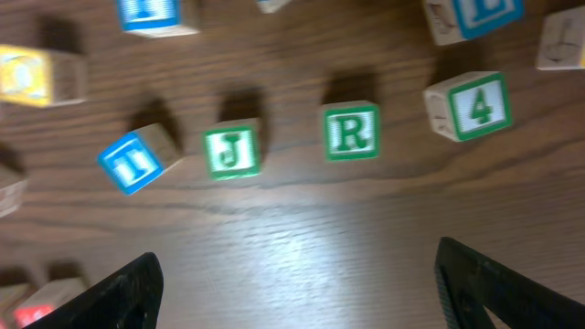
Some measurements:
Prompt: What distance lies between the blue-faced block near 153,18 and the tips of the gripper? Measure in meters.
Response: 0.144

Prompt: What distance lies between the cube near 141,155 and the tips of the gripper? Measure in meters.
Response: 0.125

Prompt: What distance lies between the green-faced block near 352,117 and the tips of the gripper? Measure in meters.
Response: 0.096

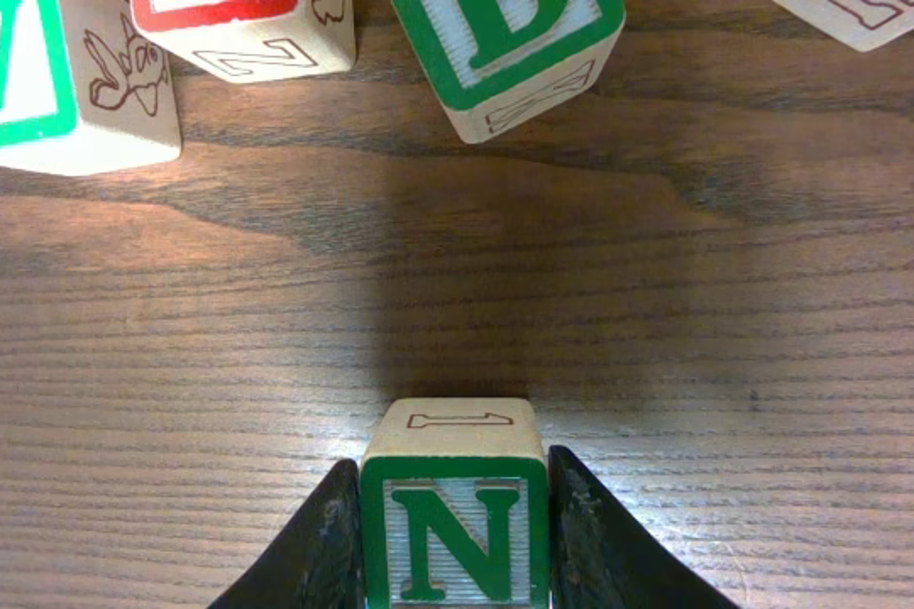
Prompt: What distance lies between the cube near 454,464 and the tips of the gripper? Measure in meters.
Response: 0.014

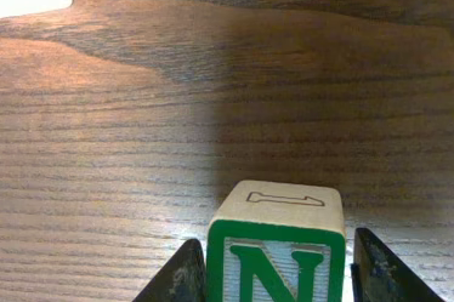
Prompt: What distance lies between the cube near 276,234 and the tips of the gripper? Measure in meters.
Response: 0.017

